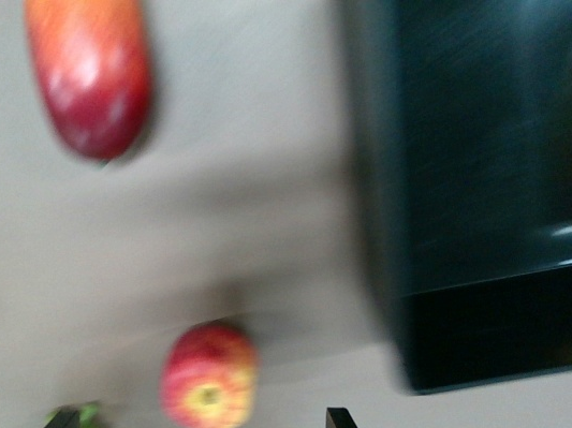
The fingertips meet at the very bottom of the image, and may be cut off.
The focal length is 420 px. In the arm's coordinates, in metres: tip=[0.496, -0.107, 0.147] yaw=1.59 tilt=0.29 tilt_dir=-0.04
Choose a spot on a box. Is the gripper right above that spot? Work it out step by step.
Box: at (465, 192)
Where the gripper would land: (221, 267)
Offset right in the image ≈ 0.173 m
Offset up in the image ≈ 0.054 m
Image right, in the arm's axes = (cos(yaw), sin(yaw)) = (cos(1.59), sin(1.59)) = (-0.019, 1.000)
Image up, in the arm's axes = (-sin(yaw), cos(yaw)) = (-1.000, -0.019)
Move = offset right · image right + offset up · image up = 0.173 · (-0.019, 1.000) + 0.054 · (-1.000, -0.019) = (-0.057, 0.172) m
New position = tip + move = (0.496, -0.107) + (-0.057, 0.172) = (0.439, 0.065) m
Length of the move = √((-0.057)² + 0.172²) = 0.181 m
Lined up (within 0.02 m)? 0.181 ≥ 0.02, so no
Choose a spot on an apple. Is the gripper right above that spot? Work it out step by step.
Apple: at (208, 379)
Where the gripper would land: (221, 267)
Offset right in the image ≈ -0.007 m
Offset up in the image ≈ -0.053 m
Image right, in the arm's axes = (cos(yaw), sin(yaw)) = (cos(1.59), sin(1.59)) = (-0.019, 1.000)
Image up, in the arm's axes = (-sin(yaw), cos(yaw)) = (-1.000, -0.019)
Move = offset right · image right + offset up · image up = -0.007 · (-0.019, 1.000) + (-0.053) · (-1.000, -0.019) = (0.053, -0.006) m
New position = tip + move = (0.496, -0.107) + (0.053, -0.006) = (0.549, -0.113) m
Length of the move = √(0.053² + (-0.006)²) = 0.053 m
Lined up (within 0.02 m)? 0.053 ≥ 0.02, so no
